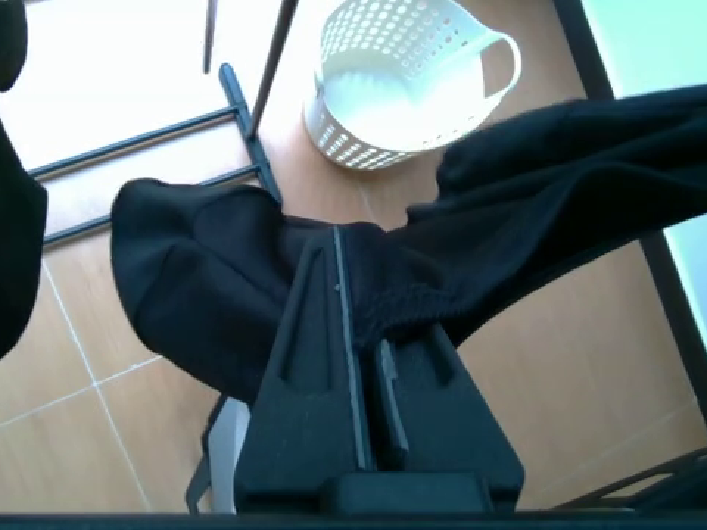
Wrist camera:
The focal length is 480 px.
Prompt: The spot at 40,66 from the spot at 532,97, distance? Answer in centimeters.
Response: I'd say 138.7 centimeters.

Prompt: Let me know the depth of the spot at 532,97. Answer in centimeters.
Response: About 153.0 centimeters.

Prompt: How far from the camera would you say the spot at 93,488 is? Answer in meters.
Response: 1.120 meters from the camera.

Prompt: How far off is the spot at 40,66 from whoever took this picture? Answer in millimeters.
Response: Approximately 1117 millimeters.

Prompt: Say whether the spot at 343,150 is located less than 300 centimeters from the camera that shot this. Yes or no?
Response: yes

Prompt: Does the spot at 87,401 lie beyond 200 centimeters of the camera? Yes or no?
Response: no

